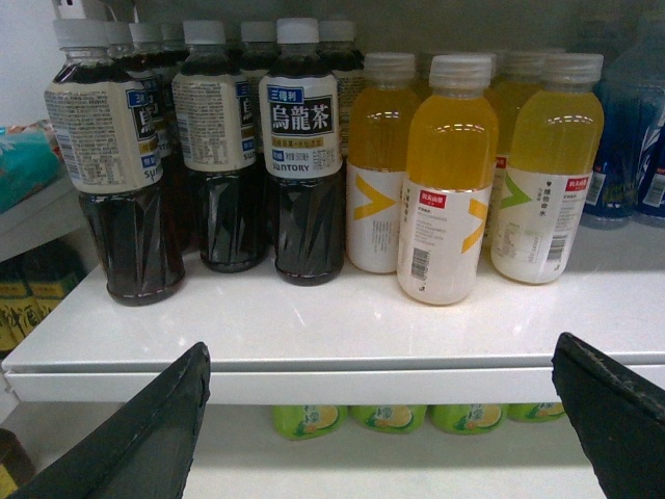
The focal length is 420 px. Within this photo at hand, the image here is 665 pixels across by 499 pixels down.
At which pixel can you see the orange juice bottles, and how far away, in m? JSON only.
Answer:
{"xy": [449, 177], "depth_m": 0.289}

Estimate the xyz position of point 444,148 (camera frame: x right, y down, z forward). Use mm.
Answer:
(70, -75, 283)

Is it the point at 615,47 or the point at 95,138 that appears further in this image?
the point at 615,47

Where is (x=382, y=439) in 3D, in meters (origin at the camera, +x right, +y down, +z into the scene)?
(0.052, 0.226, 0.517)

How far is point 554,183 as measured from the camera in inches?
12.59

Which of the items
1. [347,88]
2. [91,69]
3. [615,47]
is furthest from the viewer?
[615,47]

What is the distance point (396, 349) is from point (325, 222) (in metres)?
0.122

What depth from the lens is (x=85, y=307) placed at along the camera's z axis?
1.109ft

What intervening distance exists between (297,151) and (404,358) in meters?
0.170

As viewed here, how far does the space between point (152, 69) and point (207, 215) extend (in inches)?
4.77

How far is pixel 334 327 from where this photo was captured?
12.55 inches

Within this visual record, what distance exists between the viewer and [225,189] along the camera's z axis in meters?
0.347

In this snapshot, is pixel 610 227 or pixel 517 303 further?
pixel 610 227

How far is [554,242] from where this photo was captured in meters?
0.346

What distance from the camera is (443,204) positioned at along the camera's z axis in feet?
0.972

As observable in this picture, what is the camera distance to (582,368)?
3.38 inches

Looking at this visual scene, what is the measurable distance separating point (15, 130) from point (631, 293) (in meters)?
0.632

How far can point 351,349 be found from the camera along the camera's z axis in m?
0.299
